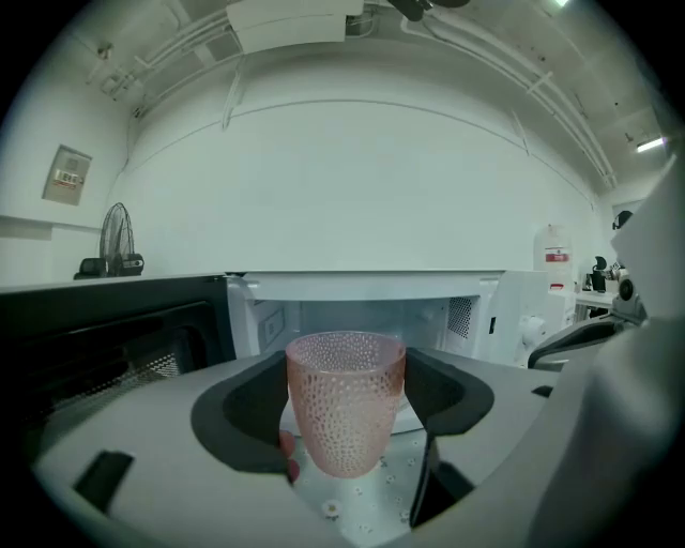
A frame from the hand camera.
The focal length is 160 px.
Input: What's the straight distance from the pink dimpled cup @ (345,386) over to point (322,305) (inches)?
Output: roughly 14.4 inches
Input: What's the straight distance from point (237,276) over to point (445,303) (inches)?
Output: roughly 11.6 inches
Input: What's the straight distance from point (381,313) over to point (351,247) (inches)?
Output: roughly 12.6 inches
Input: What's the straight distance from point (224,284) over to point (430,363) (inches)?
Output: roughly 6.9 inches
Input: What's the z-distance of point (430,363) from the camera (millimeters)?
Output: roughly 67 millimeters
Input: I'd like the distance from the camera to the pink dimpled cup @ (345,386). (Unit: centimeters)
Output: roughly 6.9 centimeters
